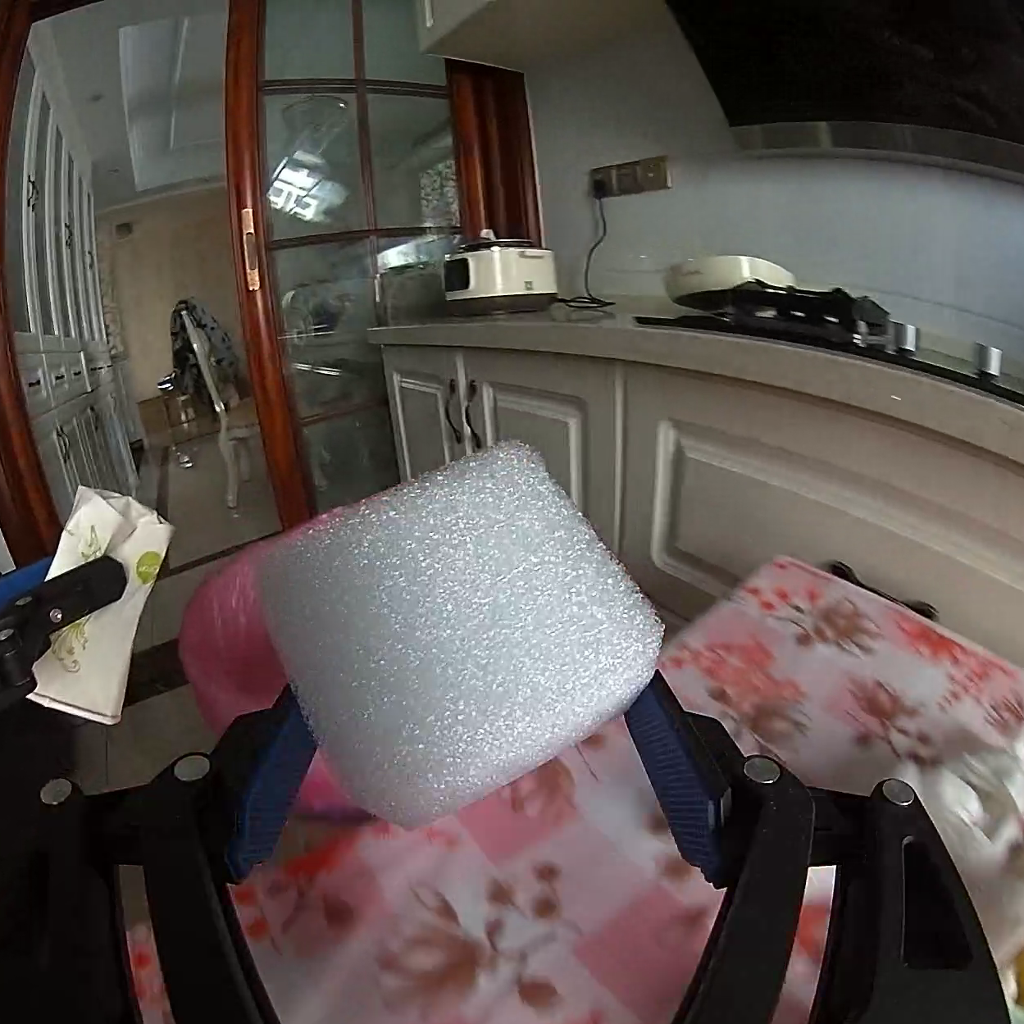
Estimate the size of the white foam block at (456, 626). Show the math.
Real size: about 6.8 cm
Endpoints: (304, 711), (603, 545)
Apparent size = sqrt((603 - 304)^2 + (711 - 545)^2) = 342 px
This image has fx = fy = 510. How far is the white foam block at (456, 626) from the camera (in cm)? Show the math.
Distance = focal length * real size / apparent size = 510 * 6.8 / 342 = 10.1 cm
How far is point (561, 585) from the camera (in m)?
0.098
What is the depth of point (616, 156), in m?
0.976
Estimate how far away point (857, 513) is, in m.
0.382
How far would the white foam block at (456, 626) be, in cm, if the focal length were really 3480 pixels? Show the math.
Distance = focal length * real size / apparent size = 3480 * 6.8 / 342 = 69.2 cm
